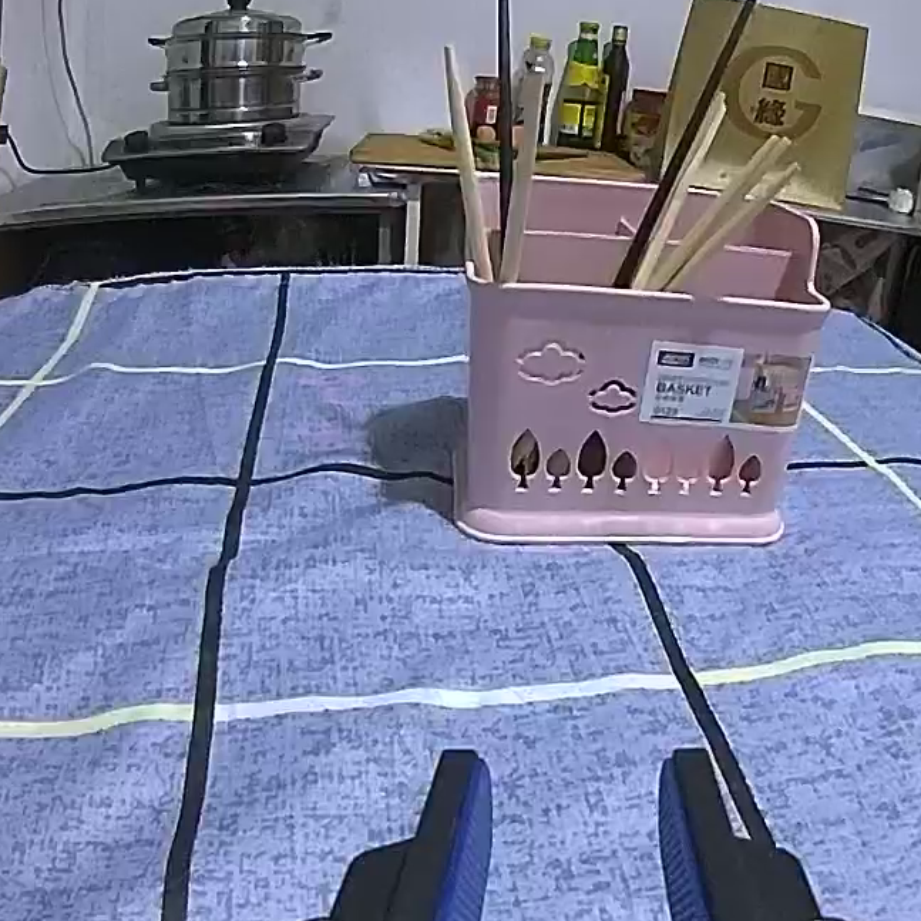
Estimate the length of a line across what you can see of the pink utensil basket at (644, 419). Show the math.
Physical size ≈ 13.8 cm
Edges: (470, 356), (806, 379)
Size in pixels = √((806 - 470)² + (379 - 356)²) = 337 px
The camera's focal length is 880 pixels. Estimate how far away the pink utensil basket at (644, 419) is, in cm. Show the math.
Depth = focal length × physical size / size in pixels = 880 × 13.8 / 337 = 36.0 cm
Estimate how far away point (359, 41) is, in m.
1.43
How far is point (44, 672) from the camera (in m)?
0.26
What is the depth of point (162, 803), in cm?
22.3
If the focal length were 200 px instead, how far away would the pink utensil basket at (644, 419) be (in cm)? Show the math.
Depth = focal length × physical size / size in pixels = 200 × 13.8 / 337 = 8.2 cm
